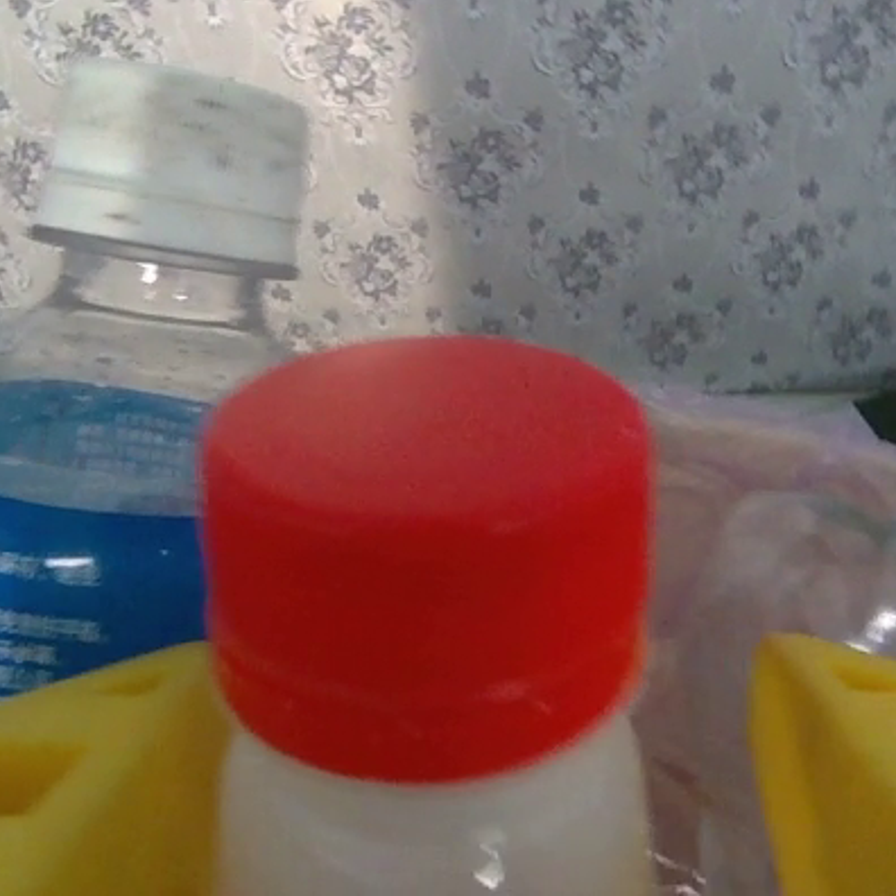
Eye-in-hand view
Measuring horizontal pixel position from the image's left edge, is the blue-labelled bottle near x=30, y=539 farther from that edge than the red cap near x=428, y=505?
=> no
In a horizontally flipped copy of this photo, which side would the blue-labelled bottle near x=30, y=539 be on compared with the red cap near x=428, y=505, right or left?
=> right
